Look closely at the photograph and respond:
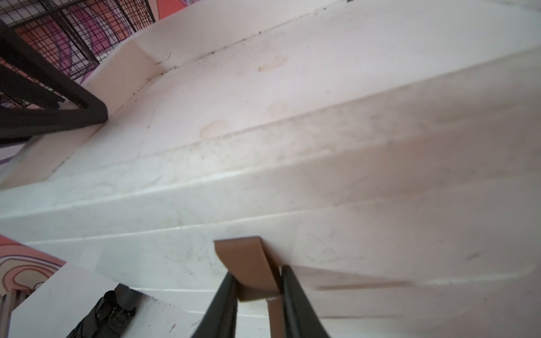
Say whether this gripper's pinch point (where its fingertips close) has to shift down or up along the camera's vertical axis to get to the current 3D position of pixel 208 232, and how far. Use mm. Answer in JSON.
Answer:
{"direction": "up", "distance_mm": 29}

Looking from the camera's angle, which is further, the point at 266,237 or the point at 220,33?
the point at 220,33

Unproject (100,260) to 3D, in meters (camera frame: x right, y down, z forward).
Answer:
(-0.091, 0.048, 0.107)

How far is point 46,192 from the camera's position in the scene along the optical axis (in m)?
0.078

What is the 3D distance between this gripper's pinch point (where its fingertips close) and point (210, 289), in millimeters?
43

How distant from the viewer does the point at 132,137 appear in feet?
0.365

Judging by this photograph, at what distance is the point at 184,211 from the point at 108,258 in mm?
76

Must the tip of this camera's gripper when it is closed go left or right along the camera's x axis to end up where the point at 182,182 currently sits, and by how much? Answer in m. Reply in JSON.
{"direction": "left", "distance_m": 0.024}

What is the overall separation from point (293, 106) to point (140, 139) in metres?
0.085

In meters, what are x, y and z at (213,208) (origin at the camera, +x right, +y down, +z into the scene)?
(-0.016, 0.012, 0.061)

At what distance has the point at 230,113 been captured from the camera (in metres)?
0.089

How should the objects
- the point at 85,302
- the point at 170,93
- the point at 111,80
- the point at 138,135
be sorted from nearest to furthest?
the point at 138,135 → the point at 170,93 → the point at 111,80 → the point at 85,302

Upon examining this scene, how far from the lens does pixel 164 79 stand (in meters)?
0.192

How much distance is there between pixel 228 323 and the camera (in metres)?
0.068

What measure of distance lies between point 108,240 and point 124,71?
0.166 meters

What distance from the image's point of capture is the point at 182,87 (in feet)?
0.504

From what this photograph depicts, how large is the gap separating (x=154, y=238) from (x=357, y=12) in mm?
162

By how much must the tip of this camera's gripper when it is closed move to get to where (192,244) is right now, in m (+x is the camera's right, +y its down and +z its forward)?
(-0.029, -0.021, -0.016)

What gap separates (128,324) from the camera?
0.949ft

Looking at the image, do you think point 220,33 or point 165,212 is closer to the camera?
point 165,212

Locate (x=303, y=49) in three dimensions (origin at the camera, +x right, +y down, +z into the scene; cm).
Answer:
(2.5, -6.6, 11.2)

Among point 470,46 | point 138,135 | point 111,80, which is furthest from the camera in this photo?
point 111,80

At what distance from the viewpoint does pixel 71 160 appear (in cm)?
11.9

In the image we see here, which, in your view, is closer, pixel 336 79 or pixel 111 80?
pixel 336 79

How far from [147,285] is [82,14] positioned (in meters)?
0.517

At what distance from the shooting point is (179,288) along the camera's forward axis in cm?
12.4
